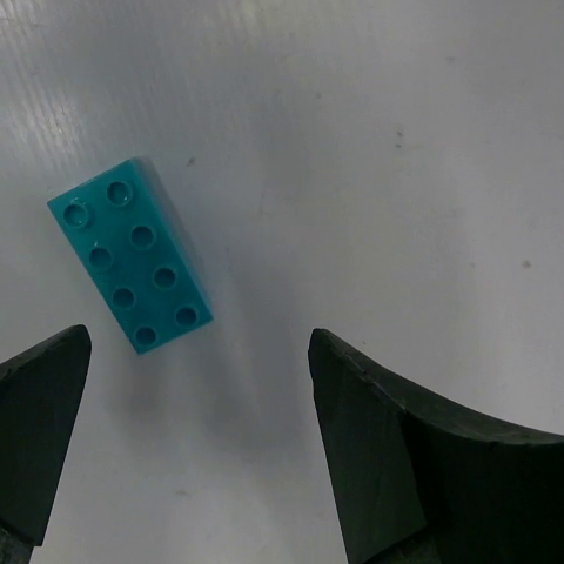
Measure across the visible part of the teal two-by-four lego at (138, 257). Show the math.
Physical size ≈ 6.1 cm
Edge pixels: (95, 176), (179, 335)
Apparent size = √((179 - 95)² + (335 - 176)²) = 180 px
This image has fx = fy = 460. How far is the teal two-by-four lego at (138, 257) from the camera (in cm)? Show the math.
Depth = focal length × physical size / apparent size = 460 × 6.1 / 180 = 15.6 cm
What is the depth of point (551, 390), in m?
0.203
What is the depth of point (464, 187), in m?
0.173
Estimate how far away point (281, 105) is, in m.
0.160
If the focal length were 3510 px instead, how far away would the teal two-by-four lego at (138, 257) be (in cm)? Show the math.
Depth = focal length × physical size / apparent size = 3510 × 6.1 / 180 = 119.0 cm
